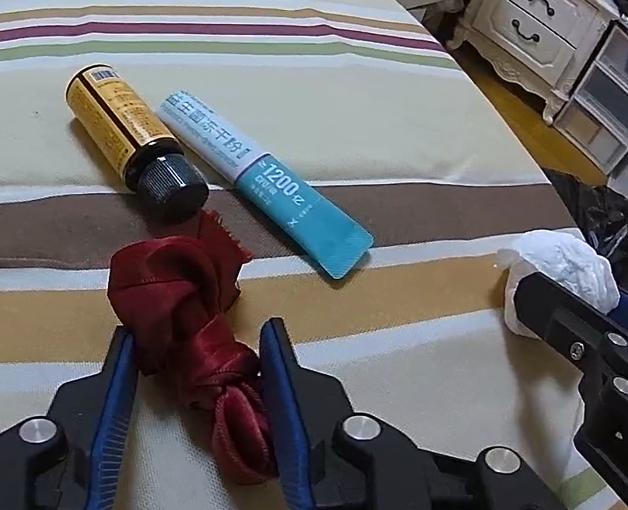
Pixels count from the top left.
Comparing pixel (150, 214) and pixel (472, 300), the smaller distance from the camera belongs to pixel (150, 214).
Between pixel (442, 289) and pixel (402, 183), the one closer to the camera is pixel (442, 289).
In camera coordinates, pixel (405, 407) has a depth of 6 inches.
The camera is separated from pixel (75, 7) by 8 inches.
Pixel (402, 183) and pixel (472, 300) are 2 inches apart.
The camera is separated from pixel (161, 444) by 4 inches.
Measured in 3D, the distance from pixel (75, 7) to pixel (405, 407) is 10 inches.
